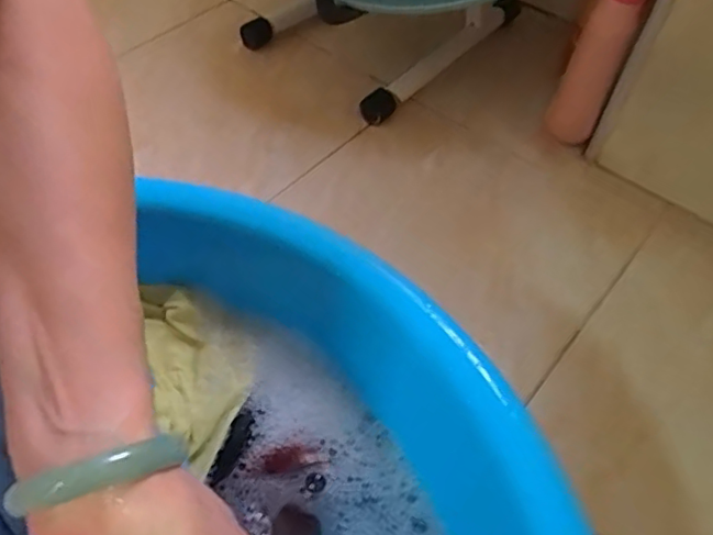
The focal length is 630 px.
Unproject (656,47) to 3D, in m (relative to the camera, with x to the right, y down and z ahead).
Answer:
(0.272, -0.200, 0.576)

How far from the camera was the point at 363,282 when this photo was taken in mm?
364

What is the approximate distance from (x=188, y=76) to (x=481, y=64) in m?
0.353

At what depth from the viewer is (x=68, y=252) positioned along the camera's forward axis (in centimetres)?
24.8

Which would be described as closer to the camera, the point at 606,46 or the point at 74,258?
the point at 74,258

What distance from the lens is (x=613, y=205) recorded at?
645mm

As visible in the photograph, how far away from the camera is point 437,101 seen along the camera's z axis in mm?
732

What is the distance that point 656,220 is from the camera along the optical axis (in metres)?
0.636

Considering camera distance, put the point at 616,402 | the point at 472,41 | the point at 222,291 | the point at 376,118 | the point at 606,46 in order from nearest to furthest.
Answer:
the point at 222,291, the point at 616,402, the point at 606,46, the point at 376,118, the point at 472,41

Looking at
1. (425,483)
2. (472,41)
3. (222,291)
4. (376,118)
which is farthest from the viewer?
(472,41)

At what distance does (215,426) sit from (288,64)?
1.700 feet

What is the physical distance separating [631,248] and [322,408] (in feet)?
1.186

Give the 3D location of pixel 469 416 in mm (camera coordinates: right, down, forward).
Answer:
(58, 77, 337)

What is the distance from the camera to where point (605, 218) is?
0.629 m

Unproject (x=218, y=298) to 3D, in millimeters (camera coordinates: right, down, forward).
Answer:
(-89, 20, 407)

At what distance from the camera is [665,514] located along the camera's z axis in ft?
1.544

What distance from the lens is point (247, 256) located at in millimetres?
388

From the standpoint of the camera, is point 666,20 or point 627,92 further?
point 627,92

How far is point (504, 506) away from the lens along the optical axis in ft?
1.071

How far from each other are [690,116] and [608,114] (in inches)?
2.95

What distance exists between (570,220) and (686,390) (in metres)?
0.181

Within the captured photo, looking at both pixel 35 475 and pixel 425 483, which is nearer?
pixel 35 475

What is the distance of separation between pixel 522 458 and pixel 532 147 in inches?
17.88
